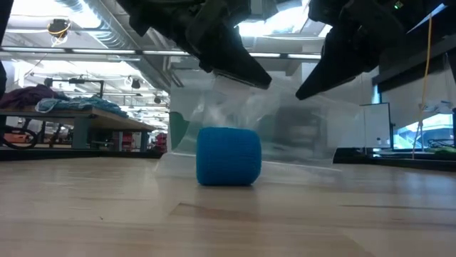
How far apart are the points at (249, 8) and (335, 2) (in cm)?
11.5
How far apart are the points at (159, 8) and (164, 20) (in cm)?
1.6
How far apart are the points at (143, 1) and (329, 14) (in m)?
0.25
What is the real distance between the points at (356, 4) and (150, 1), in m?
0.25
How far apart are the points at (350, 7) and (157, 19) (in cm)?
23.9
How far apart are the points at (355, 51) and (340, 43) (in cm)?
1.9
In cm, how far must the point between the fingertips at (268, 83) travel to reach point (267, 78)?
1.7
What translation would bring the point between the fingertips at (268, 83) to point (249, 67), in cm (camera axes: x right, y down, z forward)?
-2.7, -1.6, -2.0
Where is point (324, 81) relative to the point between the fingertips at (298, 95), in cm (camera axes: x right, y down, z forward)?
2.4, -1.3, -2.6
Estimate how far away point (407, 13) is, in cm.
24.9
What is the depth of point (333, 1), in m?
0.27
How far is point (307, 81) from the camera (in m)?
0.29
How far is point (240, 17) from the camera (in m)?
0.34
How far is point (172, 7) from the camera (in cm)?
31.2
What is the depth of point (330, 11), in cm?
28.3
